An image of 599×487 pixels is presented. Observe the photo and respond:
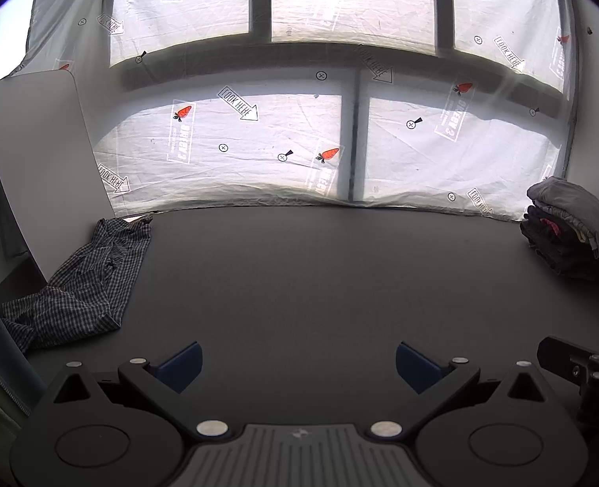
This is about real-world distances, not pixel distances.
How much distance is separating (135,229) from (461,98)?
1.178m

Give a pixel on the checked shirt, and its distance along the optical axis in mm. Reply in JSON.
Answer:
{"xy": [83, 286], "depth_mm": 552}

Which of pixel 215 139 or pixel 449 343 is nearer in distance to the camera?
pixel 449 343

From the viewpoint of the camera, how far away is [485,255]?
69.8 cm

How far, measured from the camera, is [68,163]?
622 mm

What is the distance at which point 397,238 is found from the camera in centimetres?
76.4

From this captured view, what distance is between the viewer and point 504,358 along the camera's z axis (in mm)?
403

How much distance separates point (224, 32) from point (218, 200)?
58.9 centimetres

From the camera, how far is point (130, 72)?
76.4 cm

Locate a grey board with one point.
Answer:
[35, 164]

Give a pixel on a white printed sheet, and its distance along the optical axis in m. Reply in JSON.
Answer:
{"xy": [260, 152], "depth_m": 0.975}

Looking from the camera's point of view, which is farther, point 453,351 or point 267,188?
point 267,188

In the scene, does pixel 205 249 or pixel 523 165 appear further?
pixel 523 165

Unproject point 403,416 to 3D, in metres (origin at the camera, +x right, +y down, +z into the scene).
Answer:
(0.025, 0.041, 0.059)

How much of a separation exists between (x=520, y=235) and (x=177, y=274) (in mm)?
1072

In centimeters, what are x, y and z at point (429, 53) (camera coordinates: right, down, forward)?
(43.8, -66.5, 78.4)

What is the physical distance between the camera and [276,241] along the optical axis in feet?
2.422

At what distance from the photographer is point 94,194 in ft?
2.458

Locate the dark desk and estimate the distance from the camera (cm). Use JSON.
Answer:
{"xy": [319, 282], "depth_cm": 59.4}

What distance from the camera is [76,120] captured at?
636mm

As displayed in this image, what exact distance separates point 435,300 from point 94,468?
604 mm
